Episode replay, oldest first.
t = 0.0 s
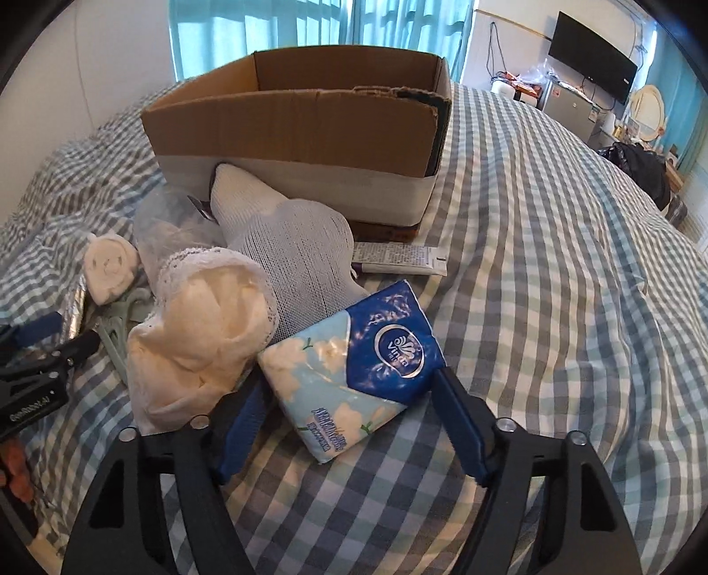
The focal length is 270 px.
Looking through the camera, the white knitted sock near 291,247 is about 0.118 m away.
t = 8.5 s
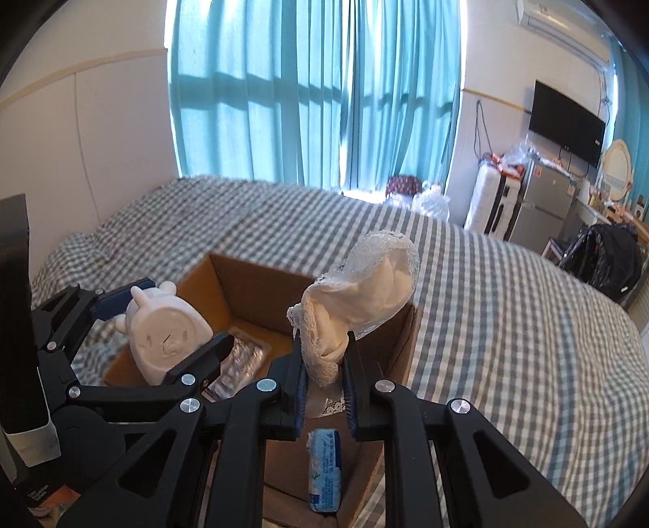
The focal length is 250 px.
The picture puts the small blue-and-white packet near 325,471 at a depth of 0.147 m.
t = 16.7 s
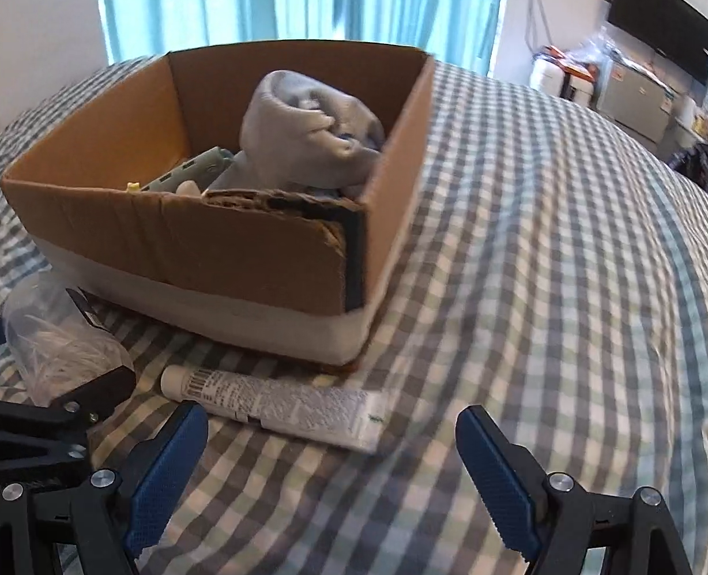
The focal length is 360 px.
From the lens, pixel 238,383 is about 0.157 m away.
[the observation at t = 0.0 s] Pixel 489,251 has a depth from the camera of 0.165 m.
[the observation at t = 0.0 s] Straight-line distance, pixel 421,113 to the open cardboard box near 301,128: 0.063 m.
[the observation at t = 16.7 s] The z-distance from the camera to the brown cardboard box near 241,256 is 0.109 m.
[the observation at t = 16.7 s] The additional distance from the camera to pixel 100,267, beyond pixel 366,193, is 0.049 m.
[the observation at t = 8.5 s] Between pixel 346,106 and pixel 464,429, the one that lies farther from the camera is pixel 346,106.
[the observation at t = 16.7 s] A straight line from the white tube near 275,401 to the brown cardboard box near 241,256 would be 0.073 m long.
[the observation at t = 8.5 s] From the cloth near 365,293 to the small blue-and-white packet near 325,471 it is 0.155 m.
